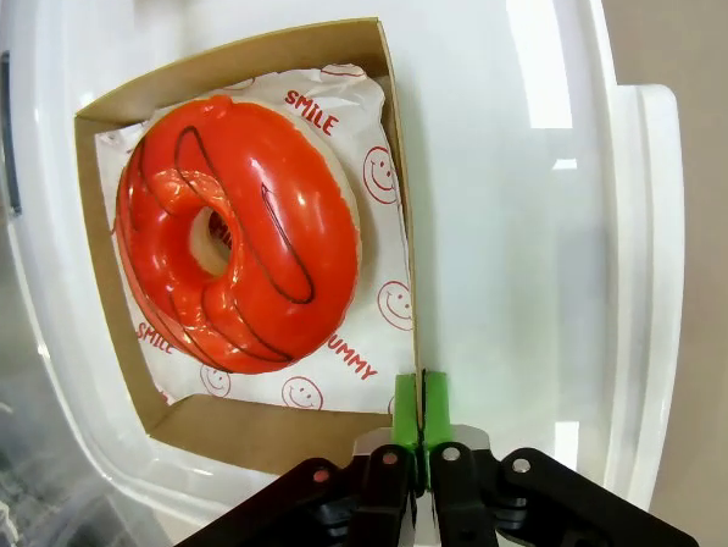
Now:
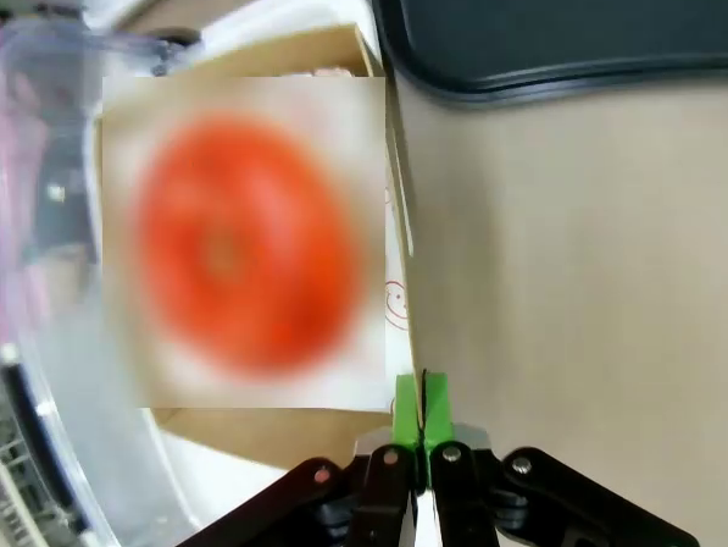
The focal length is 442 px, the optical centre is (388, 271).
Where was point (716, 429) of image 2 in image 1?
out of view
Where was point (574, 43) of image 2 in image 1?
out of view
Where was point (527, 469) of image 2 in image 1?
on the gripper
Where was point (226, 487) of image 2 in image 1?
hidden
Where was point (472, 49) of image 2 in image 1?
out of view
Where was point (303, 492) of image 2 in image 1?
on the gripper
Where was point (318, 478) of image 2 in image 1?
on the gripper
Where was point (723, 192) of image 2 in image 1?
out of view
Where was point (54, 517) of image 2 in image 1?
out of view
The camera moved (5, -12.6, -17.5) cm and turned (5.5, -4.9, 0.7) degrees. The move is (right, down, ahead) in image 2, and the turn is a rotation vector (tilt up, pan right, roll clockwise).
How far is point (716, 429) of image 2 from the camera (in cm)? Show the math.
Match in image 1: out of view, so can't triangulate
Estimated depth ≈ 22.6 cm
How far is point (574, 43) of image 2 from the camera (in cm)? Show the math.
Match in image 1: out of view, so can't triangulate
Estimated depth ≈ 21.7 cm
